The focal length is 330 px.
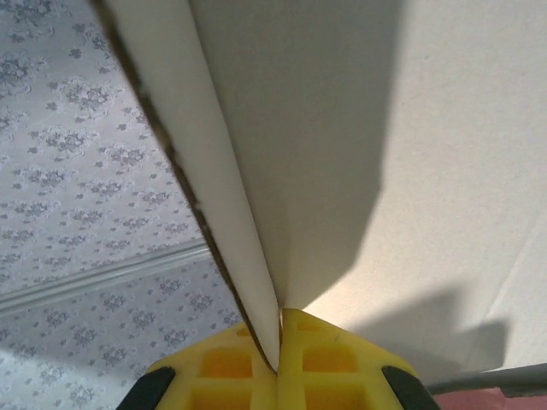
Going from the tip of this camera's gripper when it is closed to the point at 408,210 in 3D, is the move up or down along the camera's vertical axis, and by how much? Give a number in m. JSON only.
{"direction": "up", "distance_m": 0.034}

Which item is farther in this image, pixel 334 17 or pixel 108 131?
pixel 108 131

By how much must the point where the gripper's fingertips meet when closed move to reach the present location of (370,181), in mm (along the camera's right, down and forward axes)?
(26, -42, 0)

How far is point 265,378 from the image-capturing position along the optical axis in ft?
0.198

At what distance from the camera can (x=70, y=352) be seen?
2.289ft

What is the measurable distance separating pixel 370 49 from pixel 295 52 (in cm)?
1.7

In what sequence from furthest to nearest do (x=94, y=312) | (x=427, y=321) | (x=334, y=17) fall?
(x=94, y=312) > (x=427, y=321) > (x=334, y=17)

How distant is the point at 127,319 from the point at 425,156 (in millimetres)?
776

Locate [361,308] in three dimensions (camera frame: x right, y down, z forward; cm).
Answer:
(3.2, 3.9, 12.5)

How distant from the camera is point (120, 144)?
0.510 m

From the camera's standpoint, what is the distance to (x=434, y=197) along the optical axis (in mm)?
100

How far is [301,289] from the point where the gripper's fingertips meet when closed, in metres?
0.022

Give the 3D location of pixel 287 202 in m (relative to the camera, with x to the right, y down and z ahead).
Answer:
(0.004, -0.001, 0.093)

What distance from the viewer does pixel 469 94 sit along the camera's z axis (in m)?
0.082

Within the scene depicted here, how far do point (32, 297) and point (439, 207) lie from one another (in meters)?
0.911

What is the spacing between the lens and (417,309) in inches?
5.18

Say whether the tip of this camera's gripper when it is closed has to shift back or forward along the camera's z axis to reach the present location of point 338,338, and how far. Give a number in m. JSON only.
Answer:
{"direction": "back", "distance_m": 0.019}

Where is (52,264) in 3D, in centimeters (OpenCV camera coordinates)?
(-47.4, 12.6, 70.6)

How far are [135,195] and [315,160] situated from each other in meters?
0.584

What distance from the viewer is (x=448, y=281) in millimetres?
123

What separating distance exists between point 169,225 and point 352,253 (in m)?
0.652

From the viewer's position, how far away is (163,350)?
68.3cm

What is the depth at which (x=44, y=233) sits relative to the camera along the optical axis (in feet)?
2.043

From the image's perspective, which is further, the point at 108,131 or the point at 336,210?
the point at 108,131

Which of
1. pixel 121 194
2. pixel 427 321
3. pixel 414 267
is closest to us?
pixel 414 267

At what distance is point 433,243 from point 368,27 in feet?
0.241
